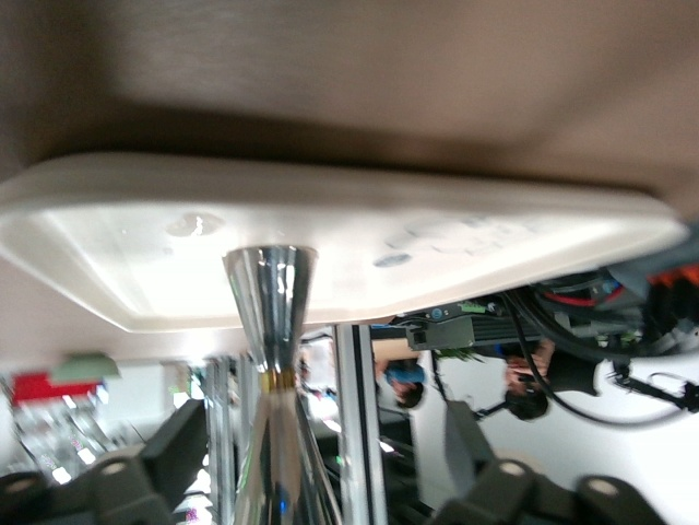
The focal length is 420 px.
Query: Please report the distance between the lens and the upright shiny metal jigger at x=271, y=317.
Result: ~17.1 cm
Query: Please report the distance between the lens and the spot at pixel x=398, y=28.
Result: ~6.0 cm
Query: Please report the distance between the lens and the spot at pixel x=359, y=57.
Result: ~6.6 cm
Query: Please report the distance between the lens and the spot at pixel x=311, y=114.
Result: ~8.0 cm
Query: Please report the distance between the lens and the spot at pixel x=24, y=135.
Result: ~7.9 cm
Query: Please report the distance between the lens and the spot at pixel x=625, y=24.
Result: ~6.3 cm
